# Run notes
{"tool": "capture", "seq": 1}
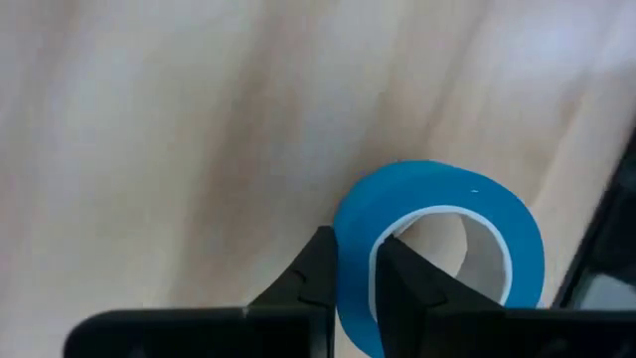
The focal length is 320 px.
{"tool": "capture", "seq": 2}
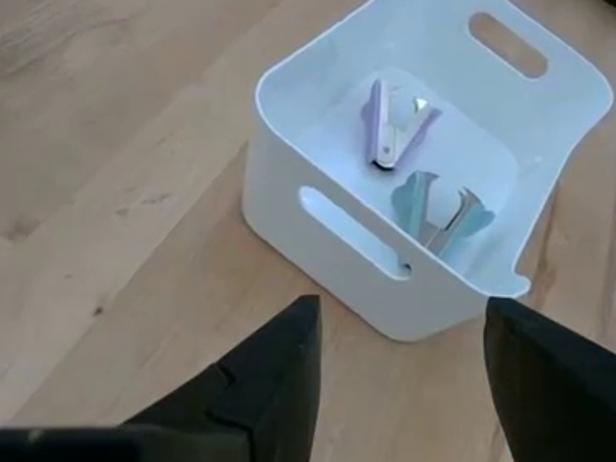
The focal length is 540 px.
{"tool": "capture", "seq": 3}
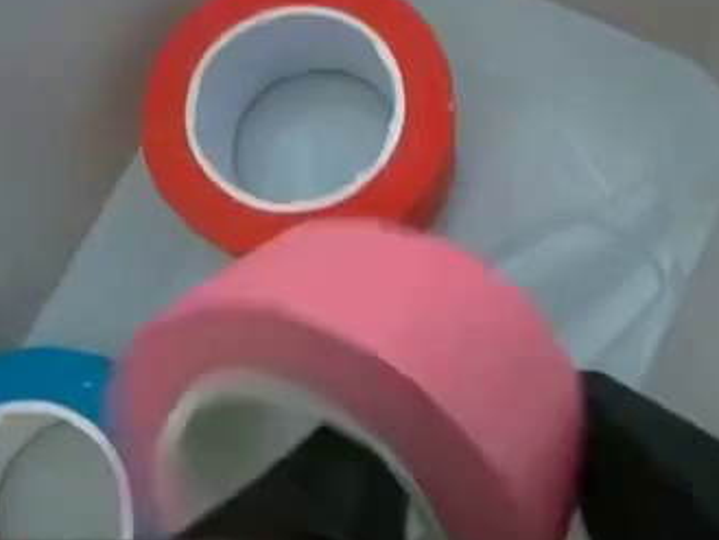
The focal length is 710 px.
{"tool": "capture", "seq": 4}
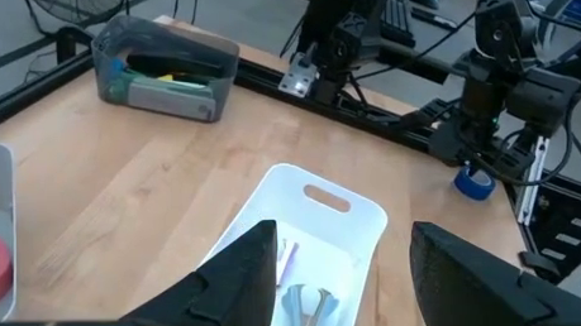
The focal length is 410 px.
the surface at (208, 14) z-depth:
313.9 cm
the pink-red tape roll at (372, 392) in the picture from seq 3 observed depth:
7.4 cm
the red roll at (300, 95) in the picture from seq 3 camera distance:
15.6 cm
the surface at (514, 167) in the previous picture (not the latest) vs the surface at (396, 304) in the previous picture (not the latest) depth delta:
7.4 cm
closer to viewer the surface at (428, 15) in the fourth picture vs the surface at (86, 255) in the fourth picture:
the surface at (86, 255) in the fourth picture
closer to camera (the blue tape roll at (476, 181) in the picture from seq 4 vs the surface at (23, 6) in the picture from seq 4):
the blue tape roll at (476, 181) in the picture from seq 4
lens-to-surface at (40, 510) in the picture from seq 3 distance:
14.9 cm
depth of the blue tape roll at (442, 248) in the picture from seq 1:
13.0 cm
